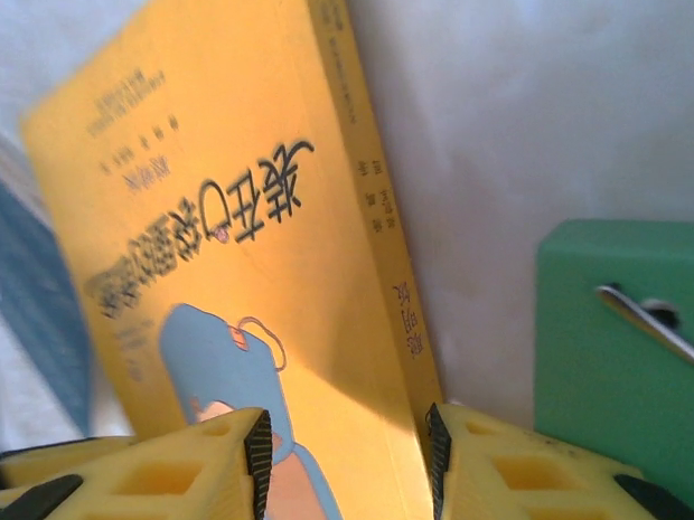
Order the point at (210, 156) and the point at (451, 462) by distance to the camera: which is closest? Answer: The point at (451, 462)
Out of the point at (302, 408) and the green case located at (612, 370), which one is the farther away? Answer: The point at (302, 408)
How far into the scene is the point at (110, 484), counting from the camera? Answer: 2.4 inches
